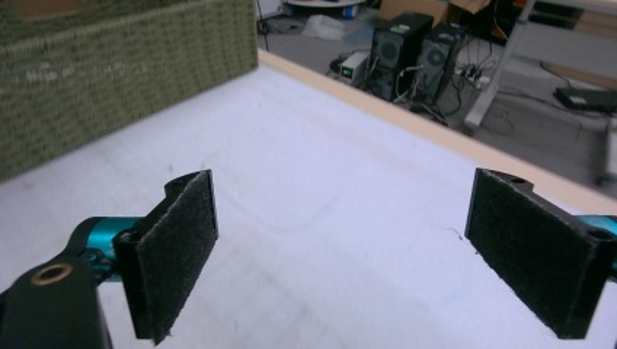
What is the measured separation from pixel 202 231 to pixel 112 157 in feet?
1.064

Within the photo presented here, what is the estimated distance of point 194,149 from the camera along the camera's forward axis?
0.368 m

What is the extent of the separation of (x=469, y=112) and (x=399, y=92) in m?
0.370

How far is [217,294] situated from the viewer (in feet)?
0.796

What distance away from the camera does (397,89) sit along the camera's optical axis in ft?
5.562

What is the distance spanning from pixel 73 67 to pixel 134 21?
0.269 feet

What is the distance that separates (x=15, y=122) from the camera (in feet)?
1.002

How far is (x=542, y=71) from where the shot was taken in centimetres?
208.8

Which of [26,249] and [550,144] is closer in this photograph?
[26,249]

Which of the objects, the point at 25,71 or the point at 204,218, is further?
the point at 25,71

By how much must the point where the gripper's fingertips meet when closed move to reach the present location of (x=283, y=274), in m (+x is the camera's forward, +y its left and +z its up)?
(0.145, 0.029, -0.075)

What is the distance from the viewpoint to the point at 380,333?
0.226 meters

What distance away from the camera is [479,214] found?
0.097 meters

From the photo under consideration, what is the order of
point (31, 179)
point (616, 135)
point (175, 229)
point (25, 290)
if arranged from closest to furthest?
point (25, 290), point (175, 229), point (31, 179), point (616, 135)

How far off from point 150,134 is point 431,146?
1.127ft

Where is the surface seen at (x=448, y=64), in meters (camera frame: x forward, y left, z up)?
(1.584, -0.708, 0.550)

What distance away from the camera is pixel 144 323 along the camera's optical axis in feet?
0.207

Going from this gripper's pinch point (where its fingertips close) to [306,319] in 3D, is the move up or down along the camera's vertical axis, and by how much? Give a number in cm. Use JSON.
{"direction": "down", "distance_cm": 10.0}

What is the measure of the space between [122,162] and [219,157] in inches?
4.10

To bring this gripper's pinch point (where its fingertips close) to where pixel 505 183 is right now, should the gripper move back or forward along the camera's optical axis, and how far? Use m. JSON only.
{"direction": "back", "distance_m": 0.027}

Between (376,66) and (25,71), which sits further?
(376,66)

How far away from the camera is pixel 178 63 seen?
1.348 feet

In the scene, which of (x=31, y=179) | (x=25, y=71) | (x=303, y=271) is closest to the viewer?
(x=303, y=271)

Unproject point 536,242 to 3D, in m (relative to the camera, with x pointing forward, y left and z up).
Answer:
(0.074, -0.054, -0.016)

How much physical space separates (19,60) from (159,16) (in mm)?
144

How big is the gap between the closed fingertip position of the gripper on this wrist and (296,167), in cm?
23.9

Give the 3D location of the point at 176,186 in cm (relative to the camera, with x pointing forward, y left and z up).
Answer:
(8.4, 3.5, -0.3)
